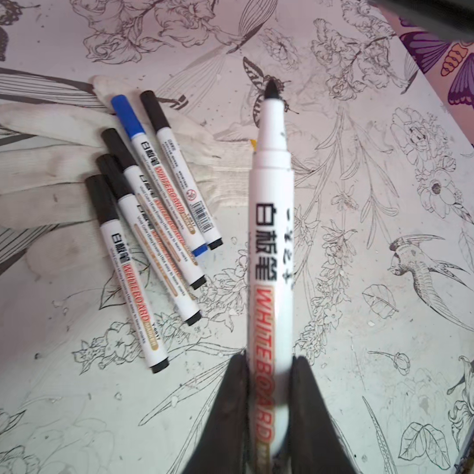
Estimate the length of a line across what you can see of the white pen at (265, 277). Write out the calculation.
True size ≈ 1.2 cm
Edges: (249, 277), (294, 277)
Size in the image = 294 - 249 = 45 px
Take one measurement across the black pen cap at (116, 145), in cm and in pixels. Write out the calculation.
True size ≈ 3.3 cm
Edges: (106, 129), (129, 166)
Size in the image = √((129 - 106)² + (166 - 129)²) = 44 px
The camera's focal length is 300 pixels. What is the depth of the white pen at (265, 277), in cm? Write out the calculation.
Depth = focal length × true size / size in the image = 300 × 1.2 / 45 = 8.0 cm
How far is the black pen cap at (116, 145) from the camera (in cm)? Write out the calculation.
Depth = focal length × true size / size in the image = 300 × 3.3 / 44 = 22.5 cm
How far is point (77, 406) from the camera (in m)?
0.18
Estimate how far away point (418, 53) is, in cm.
57.9
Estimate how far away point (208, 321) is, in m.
0.24
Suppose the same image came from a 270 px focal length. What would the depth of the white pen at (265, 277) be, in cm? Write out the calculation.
Depth = focal length × true size / size in the image = 270 × 1.2 / 45 = 7.2 cm
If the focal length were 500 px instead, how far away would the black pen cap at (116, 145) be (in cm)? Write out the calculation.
Depth = focal length × true size / size in the image = 500 × 3.3 / 44 = 37.5 cm
